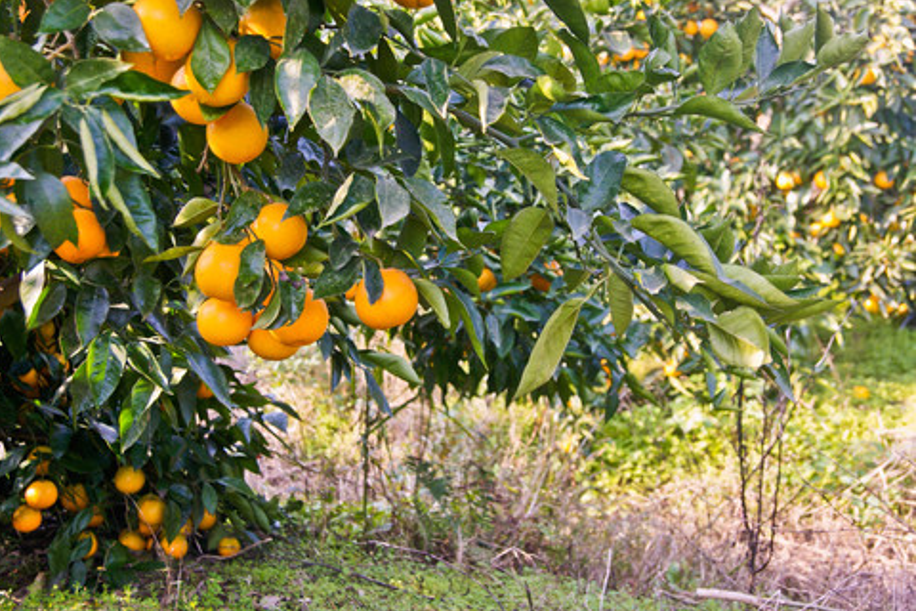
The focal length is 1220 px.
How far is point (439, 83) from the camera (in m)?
1.270
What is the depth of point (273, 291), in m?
1.369
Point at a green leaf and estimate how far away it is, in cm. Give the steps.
Location: (550, 346)
Endpoints: (516, 398), (577, 298)
Apparent span = √((577 - 516)² + (398 - 298)²) = 117 px
Physical span ≈ 12.6 cm
Distance = focal length · physical span / apparent span = 1220 · 12.6 / 117 = 131.4 cm
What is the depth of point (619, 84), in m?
1.454
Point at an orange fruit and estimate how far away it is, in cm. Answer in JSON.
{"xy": [166, 23], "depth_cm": 119.3}
